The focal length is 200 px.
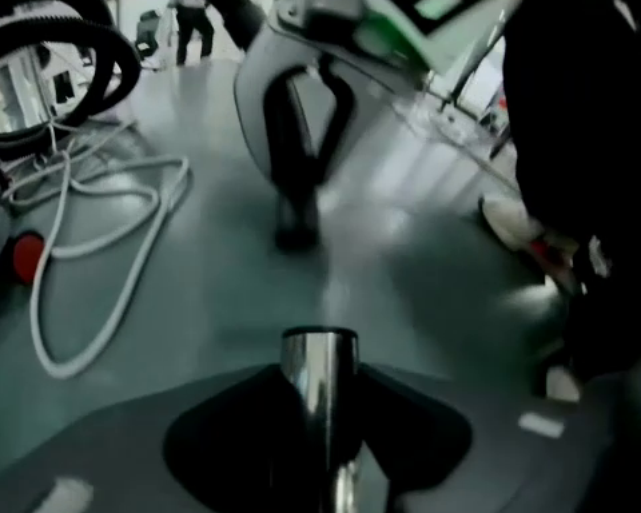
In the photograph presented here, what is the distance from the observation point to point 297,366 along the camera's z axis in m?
0.089

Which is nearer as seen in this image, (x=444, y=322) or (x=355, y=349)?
(x=355, y=349)

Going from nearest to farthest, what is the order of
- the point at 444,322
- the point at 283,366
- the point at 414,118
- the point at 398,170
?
the point at 283,366
the point at 444,322
the point at 398,170
the point at 414,118

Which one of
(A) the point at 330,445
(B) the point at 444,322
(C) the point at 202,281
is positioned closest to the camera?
(A) the point at 330,445

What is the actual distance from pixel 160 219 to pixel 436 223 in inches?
12.28

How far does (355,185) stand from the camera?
252 millimetres

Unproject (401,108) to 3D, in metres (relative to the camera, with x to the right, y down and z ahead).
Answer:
(0.309, -0.562, 0.648)

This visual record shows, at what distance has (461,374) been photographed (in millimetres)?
135

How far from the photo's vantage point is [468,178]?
41.3 centimetres

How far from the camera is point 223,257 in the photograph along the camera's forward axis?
14.7 centimetres

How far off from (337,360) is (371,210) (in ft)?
0.589

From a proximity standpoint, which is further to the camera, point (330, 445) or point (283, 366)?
point (283, 366)

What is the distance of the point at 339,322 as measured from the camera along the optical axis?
5.49 inches

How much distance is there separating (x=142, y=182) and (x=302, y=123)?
0.611ft

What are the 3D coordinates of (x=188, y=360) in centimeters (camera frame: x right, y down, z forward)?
(-8.0, 6.3, 9.9)

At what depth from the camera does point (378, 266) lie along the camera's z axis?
0.180 metres

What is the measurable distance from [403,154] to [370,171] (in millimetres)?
150

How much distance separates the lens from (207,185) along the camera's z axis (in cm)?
19.2

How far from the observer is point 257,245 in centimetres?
16.2

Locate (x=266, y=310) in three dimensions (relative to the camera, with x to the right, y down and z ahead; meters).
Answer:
(-0.037, 0.037, 0.131)

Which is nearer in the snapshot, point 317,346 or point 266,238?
point 317,346

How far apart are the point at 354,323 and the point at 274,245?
0.090m

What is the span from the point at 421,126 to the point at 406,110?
0.158 meters
